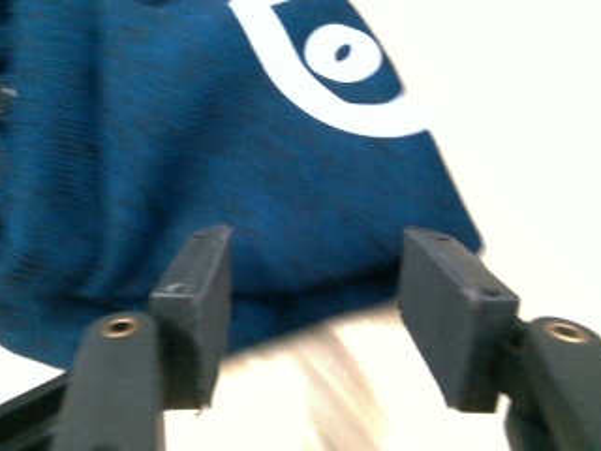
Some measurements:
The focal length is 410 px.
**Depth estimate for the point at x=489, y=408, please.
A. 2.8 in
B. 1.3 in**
A. 2.8 in

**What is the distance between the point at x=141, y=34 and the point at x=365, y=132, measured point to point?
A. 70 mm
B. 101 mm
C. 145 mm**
A. 70 mm

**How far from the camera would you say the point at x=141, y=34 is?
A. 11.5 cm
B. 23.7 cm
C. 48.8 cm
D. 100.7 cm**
A. 11.5 cm

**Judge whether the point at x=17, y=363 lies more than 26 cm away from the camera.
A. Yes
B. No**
B. No

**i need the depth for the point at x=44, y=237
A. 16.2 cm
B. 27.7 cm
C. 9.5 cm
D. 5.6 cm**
C. 9.5 cm

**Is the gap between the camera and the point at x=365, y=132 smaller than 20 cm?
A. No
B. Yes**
B. Yes

